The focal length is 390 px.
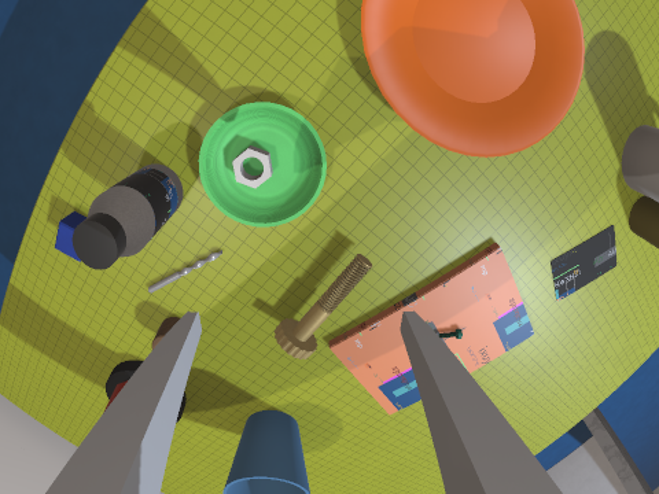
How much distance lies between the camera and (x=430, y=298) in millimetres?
326

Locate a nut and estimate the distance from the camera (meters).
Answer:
(246,176), 0.270 meters

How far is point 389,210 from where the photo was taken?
300 millimetres

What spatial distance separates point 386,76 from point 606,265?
1.001 feet

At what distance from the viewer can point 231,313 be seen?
0.332m

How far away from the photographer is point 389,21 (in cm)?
22.9

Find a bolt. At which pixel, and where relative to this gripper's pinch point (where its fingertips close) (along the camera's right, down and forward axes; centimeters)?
(301,332), offset (-1.0, 3.7, 13.9)

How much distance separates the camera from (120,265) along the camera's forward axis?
30.6 centimetres

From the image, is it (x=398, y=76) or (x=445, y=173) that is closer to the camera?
(x=398, y=76)

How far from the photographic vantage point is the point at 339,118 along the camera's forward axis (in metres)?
0.268

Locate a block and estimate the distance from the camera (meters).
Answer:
[66,233], 0.261 meters

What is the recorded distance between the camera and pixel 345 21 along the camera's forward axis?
0.239 m

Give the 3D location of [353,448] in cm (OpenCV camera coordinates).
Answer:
(3.1, 24.4, 42.3)

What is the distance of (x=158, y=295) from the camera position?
1.051 ft

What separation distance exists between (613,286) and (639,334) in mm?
126

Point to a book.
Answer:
[448,308]

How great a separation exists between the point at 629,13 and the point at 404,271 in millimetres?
330

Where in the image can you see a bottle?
(128, 216)

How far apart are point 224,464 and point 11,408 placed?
1.085 ft

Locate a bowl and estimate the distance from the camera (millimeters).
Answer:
[287, 159], 275 millimeters

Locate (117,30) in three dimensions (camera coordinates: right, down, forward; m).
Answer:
(-0.499, -0.517, 0.718)

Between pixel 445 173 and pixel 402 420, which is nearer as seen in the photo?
pixel 445 173
